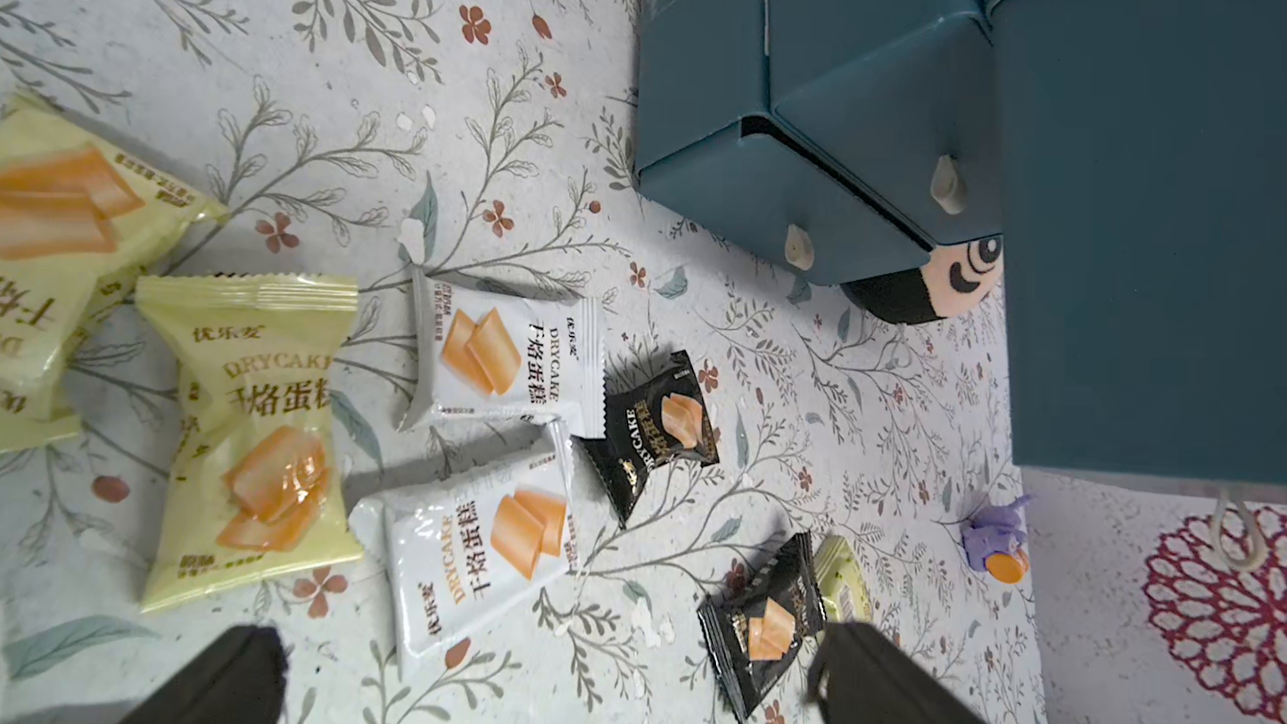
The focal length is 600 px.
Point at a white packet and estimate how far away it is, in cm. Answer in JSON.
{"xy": [484, 547], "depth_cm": 20.0}
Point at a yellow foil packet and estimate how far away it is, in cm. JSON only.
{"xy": [250, 445], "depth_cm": 14.7}
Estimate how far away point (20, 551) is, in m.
0.140
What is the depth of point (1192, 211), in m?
0.147
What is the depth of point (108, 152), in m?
0.148
